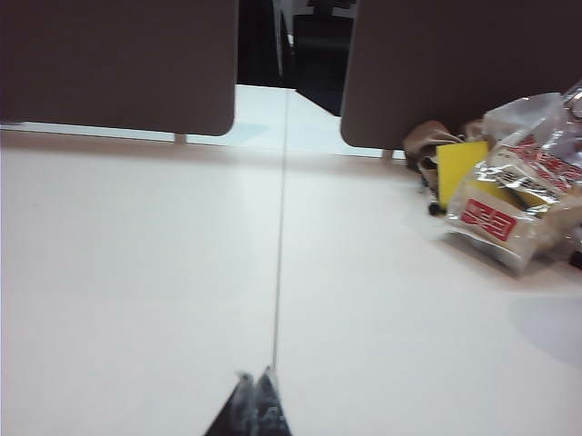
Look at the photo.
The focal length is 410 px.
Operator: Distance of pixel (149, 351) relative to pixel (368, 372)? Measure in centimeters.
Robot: Around 16.7cm, point to point.
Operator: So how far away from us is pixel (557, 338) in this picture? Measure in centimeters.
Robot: The depth is 36.8cm.
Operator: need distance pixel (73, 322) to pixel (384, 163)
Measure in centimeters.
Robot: Roughly 59.8cm in a straight line.
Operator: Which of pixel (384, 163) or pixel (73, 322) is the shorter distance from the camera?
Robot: The closer one is pixel (73, 322).
